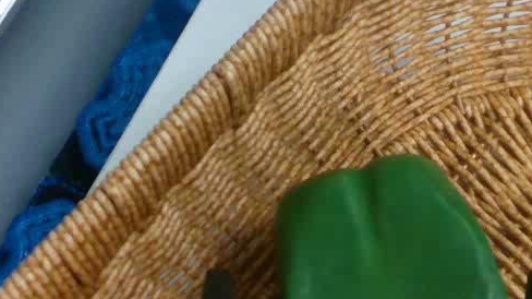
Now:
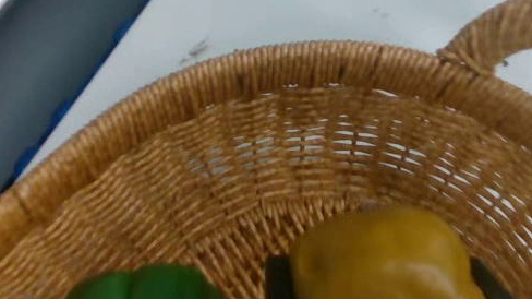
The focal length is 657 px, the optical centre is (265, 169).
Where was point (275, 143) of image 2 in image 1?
[474, 23]
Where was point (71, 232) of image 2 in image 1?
[258, 137]
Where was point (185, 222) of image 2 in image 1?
[370, 126]
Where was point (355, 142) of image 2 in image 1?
out of view
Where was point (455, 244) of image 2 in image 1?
out of view
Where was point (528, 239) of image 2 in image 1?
out of view
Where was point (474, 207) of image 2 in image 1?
out of view
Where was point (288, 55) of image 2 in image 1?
out of view
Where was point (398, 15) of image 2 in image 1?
out of view
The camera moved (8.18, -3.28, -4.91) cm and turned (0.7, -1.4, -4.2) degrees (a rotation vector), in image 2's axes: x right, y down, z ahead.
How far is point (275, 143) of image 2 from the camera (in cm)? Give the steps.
Match in image 1: (474, 23)
Lens distortion: small
With the camera's turn undone = (474, 23) rotated by (-0.7, 1.4, 4.2) degrees = (501, 47)
Parallax in x = 501 - 275 = 226 px
Pixels from centre = 501 - 265 = 236 px
Depth = (focal length * move right - pixels from centre * move ahead) / parallax = (657 * 8.18 - 236 * (-4.91)) / 226 = (5374.26 - (-1158.76)) / 226 = 6533.02 / 226 = 28.9 cm
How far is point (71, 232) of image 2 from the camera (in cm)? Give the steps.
Match in image 1: (258, 137)
Lens distortion: small
With the camera's turn undone = (258, 137) rotated by (-0.7, 1.4, 4.2) degrees = (276, 145)
Parallax in x = 276 - 71 = 205 px
Pixels from centre = 276 - 265 = 11 px
Depth = (focal length * move right - pixels from centre * move ahead) / parallax = (657 * 8.18 - 11 * (-4.91)) / 205 = (5374.26 - (-54.01)) / 205 = 5428.27 / 205 = 26.5 cm
